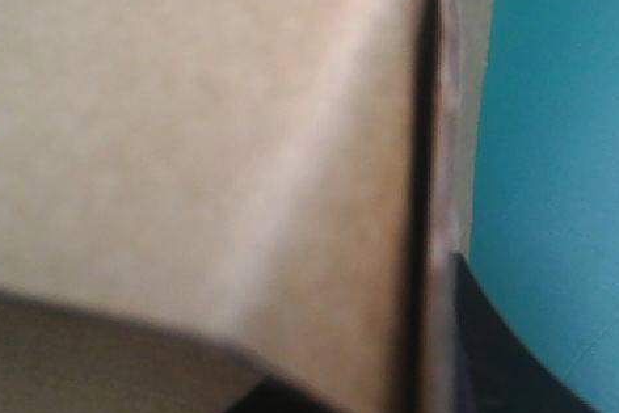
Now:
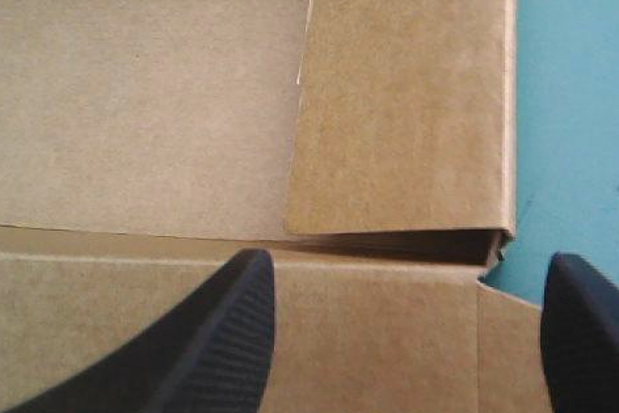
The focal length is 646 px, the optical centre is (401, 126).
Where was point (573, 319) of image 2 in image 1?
on the gripper
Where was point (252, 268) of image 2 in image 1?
on the gripper
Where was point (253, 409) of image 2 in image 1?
on the gripper
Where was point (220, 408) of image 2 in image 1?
on the gripper
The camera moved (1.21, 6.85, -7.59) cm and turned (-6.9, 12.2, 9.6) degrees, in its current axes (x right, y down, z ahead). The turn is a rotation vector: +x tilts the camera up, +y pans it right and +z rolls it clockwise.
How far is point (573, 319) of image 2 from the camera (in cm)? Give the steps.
In image 1: it moves with the camera, so can't triangulate
Depth ≈ 10.3 cm
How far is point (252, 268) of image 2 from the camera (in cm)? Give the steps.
In image 1: it moves with the camera, so can't triangulate
Depth ≈ 10.8 cm
